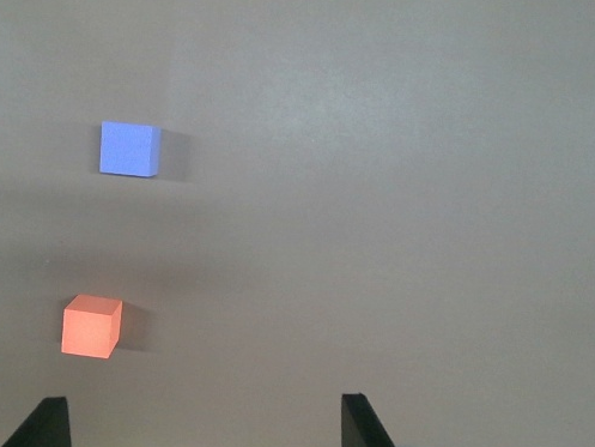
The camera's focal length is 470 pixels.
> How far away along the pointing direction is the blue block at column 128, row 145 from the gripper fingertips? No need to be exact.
The gripper's remaining advance to be level with the blue block at column 128, row 145 is 41 centimeters.
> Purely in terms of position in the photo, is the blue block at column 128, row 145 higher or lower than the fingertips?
In the photo, the blue block at column 128, row 145 appears higher than the fingertips.
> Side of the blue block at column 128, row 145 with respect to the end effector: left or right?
Relative to the gripper, the blue block at column 128, row 145 is on the left.
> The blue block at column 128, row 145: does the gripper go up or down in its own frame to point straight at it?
In the tool frame, pointing straight at the blue block at column 128, row 145 requires the gripper to move up.
